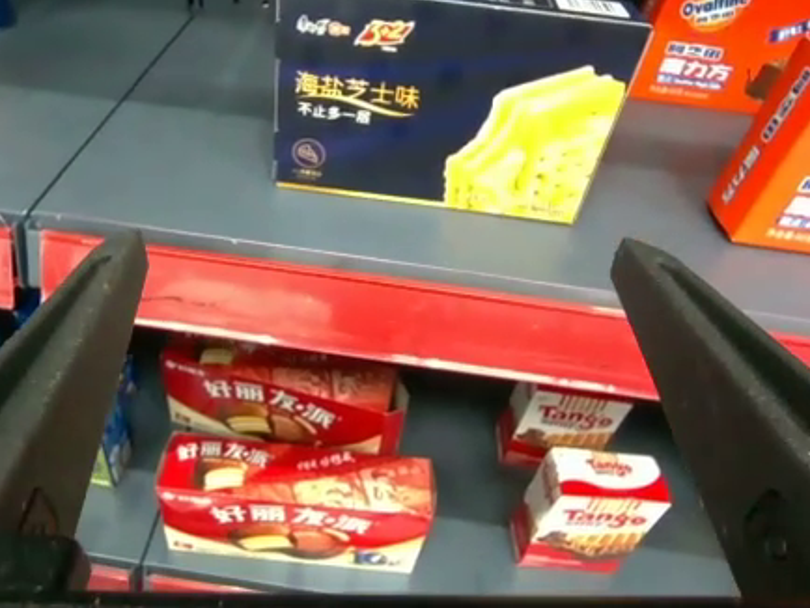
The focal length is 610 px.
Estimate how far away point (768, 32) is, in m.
0.454
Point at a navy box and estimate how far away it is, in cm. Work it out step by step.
Position in the image: (452, 82)
Edge pixels: (276, 69), (617, 115)
Apparent size = √((617 - 276)² + (115 - 69)²) = 344 px
Real size ≈ 17.2 cm
Depth = focal length · real size / apparent size = 610 · 17.2 / 344 = 30.5 cm
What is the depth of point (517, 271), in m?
0.311
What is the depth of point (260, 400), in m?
0.622
